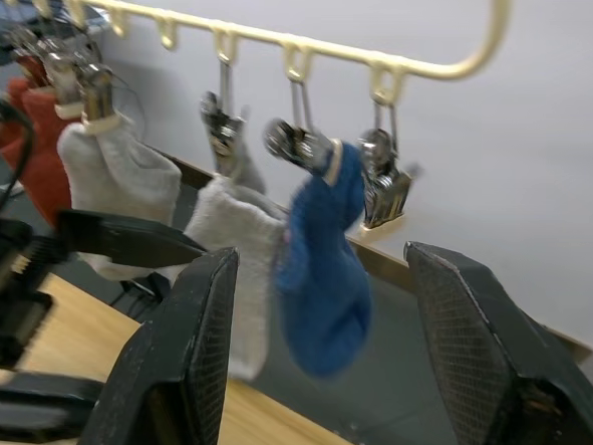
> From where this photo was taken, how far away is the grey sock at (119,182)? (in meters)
About 0.265 m
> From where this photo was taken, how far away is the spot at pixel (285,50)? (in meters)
About 0.193 m
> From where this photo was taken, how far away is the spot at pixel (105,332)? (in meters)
About 0.369 m
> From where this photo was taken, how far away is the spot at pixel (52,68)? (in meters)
About 0.234 m
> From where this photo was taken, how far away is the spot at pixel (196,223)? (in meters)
About 0.264 m
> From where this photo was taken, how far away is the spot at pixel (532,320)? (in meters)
About 0.070 m
